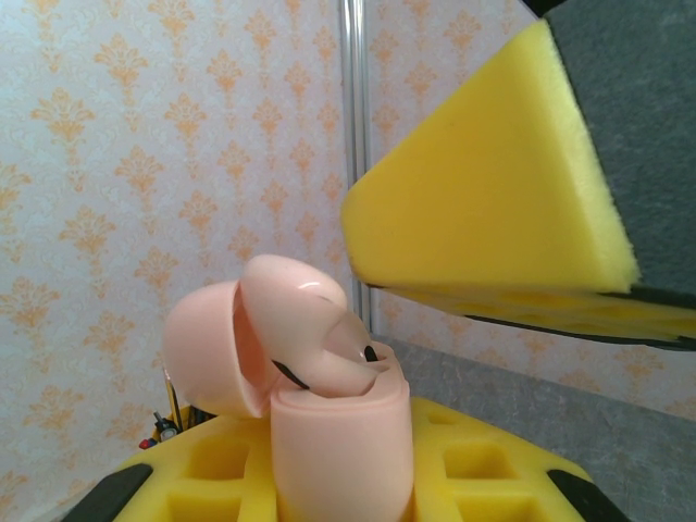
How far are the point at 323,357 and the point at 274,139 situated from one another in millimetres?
656

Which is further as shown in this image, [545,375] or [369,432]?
[545,375]

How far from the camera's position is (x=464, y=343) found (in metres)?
0.79

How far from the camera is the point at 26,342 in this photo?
442 millimetres

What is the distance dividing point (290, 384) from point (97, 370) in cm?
53.5

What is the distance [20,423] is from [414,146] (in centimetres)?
55.3

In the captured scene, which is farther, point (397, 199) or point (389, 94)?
point (389, 94)

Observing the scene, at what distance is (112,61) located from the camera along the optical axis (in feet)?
1.56

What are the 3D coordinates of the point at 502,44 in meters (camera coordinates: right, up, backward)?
(0.238, 0.324, -0.631)

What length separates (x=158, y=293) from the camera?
552mm

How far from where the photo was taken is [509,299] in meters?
0.06

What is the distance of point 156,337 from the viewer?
21.89 inches

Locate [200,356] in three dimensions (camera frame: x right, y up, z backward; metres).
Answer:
(-0.019, -0.013, -0.058)

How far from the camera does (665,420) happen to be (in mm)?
546

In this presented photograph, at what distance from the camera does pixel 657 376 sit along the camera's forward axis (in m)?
0.61

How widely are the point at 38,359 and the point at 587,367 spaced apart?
0.74 m

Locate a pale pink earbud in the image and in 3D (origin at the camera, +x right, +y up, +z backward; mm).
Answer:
[310, 326], at (-4, -9, -58)

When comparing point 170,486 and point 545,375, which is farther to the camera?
point 545,375

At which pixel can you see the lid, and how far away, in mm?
[207, 348], 57 mm
